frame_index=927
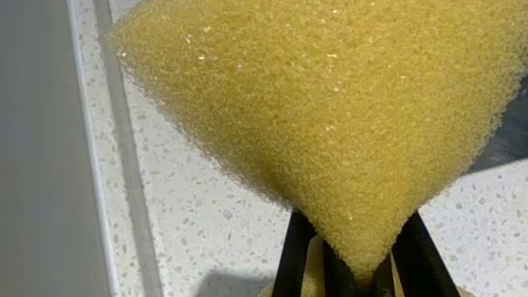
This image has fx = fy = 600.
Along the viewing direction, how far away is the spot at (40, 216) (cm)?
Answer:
23 centimetres
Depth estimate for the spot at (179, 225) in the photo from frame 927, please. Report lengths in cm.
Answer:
34 centimetres
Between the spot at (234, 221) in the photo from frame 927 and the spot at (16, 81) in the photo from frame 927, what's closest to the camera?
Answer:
the spot at (16, 81) in the photo from frame 927
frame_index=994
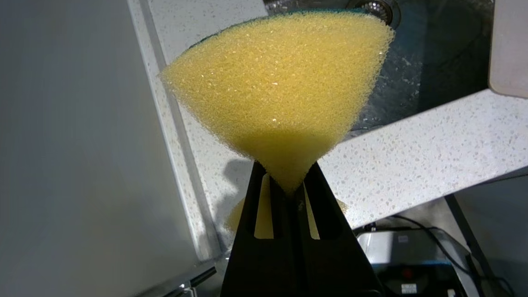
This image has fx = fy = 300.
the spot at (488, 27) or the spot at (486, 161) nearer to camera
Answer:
the spot at (486, 161)
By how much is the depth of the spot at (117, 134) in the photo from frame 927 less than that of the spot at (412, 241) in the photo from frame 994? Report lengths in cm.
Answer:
62 centimetres
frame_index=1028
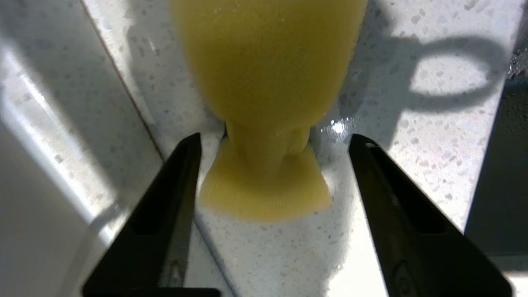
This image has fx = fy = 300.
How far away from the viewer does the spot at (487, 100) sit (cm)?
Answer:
12 centimetres
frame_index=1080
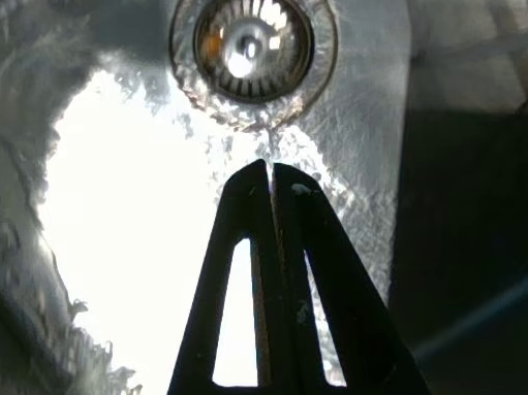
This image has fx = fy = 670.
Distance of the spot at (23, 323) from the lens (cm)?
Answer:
42 centimetres
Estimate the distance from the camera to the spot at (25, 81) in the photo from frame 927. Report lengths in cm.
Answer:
25 centimetres
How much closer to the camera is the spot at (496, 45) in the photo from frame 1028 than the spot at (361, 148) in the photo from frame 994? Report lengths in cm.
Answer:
25 centimetres
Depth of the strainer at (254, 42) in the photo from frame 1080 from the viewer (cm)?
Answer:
44 centimetres
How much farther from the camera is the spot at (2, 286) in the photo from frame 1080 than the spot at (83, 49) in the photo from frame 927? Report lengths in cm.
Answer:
8 centimetres
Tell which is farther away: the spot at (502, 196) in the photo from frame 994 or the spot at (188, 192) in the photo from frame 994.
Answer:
the spot at (502, 196) in the photo from frame 994
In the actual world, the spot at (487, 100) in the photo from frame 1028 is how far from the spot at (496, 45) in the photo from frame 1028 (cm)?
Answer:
2 centimetres
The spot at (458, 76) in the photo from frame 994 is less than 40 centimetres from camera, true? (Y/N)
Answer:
N
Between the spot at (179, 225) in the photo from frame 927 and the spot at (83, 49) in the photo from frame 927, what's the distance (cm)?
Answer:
11 centimetres
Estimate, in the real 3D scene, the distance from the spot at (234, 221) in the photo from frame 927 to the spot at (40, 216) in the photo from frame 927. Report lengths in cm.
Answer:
13 centimetres
